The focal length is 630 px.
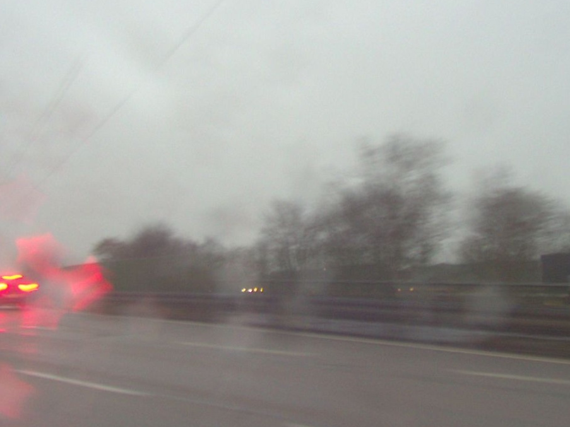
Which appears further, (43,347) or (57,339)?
(57,339)

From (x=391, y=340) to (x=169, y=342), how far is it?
4403 mm

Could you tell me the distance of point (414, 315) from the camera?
12.9 meters

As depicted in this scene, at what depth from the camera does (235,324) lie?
16333mm

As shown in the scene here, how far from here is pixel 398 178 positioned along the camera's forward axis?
32126mm

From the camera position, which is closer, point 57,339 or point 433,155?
point 57,339

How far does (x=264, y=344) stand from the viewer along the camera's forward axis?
12.0 m

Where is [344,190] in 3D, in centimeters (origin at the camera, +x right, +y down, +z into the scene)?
(329, -123, 3538)

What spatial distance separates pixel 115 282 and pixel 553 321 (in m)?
17.0

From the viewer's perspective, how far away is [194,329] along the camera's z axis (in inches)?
581

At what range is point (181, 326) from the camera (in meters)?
16.3

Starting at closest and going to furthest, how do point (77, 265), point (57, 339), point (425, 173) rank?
point (57, 339)
point (77, 265)
point (425, 173)

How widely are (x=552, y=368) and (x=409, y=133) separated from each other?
88.5 feet

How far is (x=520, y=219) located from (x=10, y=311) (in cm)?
2507

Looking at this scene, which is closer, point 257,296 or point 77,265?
point 257,296

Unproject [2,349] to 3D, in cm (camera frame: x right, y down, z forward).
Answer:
(-534, 249, 1163)

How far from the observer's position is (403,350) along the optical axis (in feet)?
36.3

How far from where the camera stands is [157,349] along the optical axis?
11.4m

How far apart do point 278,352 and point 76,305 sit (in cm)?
1953

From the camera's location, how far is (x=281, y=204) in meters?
76.9

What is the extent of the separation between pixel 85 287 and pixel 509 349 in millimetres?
20418

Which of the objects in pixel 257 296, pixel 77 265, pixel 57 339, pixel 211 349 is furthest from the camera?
pixel 77 265

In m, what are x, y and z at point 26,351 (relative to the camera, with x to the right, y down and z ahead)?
(-4.76, 2.47, 11.36)
